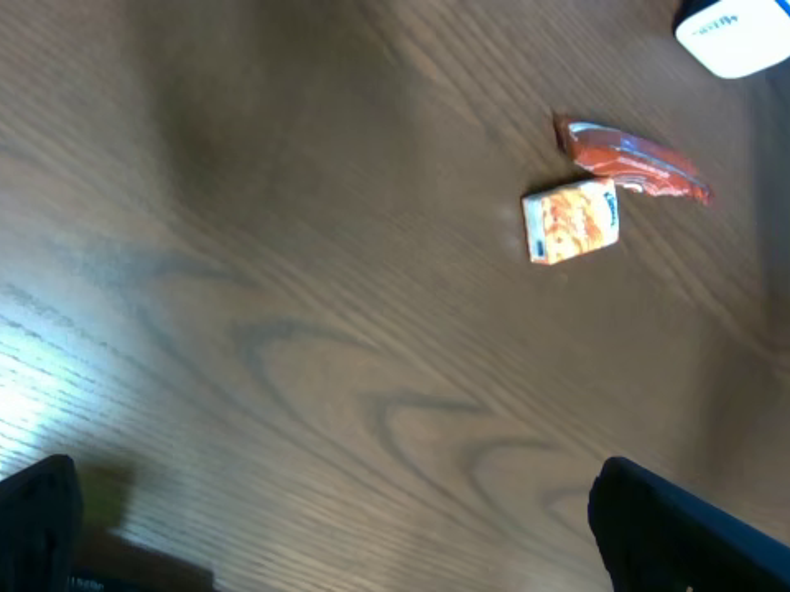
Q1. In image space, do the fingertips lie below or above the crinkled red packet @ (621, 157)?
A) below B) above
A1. A)

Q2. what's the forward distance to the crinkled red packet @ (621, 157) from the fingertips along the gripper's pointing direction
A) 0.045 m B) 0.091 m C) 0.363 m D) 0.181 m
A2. C)

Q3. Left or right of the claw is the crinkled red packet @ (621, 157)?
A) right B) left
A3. A)

